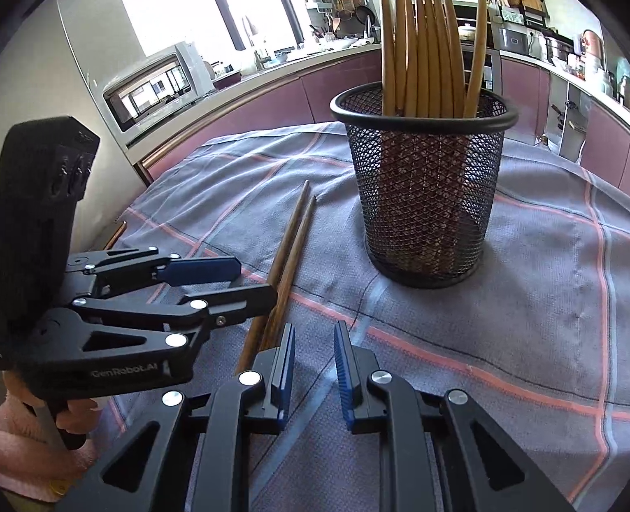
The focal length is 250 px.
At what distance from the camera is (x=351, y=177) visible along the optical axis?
0.221 meters

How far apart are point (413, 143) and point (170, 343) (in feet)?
0.368

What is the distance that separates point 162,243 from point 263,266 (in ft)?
0.482

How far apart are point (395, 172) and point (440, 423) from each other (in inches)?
3.70

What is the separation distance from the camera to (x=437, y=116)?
0.111m

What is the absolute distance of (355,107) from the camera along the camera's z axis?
119 millimetres

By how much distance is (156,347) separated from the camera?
0.071 meters

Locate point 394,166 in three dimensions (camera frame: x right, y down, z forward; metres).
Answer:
(0.032, -0.036, 0.094)

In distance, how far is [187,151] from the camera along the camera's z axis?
0.588 metres

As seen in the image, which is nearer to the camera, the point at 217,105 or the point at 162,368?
the point at 162,368

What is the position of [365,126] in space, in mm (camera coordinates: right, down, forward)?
(18, -48, 83)

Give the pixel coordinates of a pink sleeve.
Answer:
[31, 429]

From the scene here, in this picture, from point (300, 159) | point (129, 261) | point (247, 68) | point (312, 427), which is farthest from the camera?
point (247, 68)

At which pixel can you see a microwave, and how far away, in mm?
[154, 91], 569 mm

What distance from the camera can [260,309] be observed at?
0.135m

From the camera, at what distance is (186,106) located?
0.684 m

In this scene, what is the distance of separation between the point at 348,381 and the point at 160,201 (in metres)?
0.374

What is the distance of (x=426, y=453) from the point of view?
4.3cm

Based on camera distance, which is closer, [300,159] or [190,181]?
[300,159]
